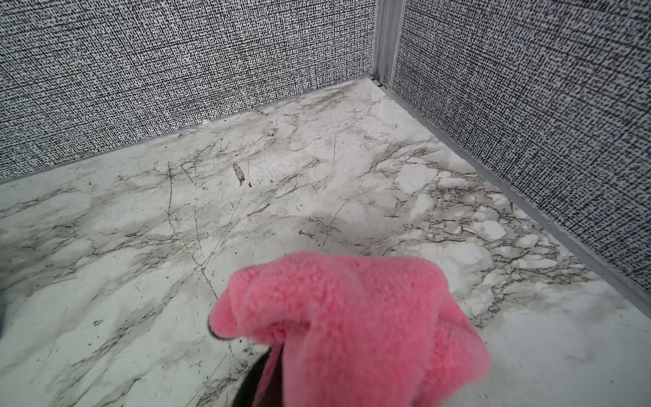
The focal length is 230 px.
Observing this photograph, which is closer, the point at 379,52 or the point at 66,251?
the point at 66,251

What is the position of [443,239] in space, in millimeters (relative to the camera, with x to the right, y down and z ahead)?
(135, 41, 242)

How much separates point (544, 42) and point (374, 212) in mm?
269

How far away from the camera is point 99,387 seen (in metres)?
0.189

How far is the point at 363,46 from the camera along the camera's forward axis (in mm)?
419

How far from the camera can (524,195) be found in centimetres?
32.8

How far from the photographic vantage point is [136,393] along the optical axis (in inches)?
7.24

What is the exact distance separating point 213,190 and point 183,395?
0.687ft

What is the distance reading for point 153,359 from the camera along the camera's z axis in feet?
0.649

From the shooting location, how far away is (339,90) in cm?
45.4

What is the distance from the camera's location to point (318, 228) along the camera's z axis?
264mm

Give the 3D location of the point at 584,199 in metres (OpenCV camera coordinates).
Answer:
(0.319, 0.003, 0.270)

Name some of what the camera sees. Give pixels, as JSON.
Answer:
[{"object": "pink cloth", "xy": [353, 317]}]

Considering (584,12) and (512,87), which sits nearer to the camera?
(584,12)

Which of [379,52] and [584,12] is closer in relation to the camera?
[584,12]

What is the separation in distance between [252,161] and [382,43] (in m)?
0.319

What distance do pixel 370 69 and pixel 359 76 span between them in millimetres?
26

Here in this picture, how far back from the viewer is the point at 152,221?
0.291 m
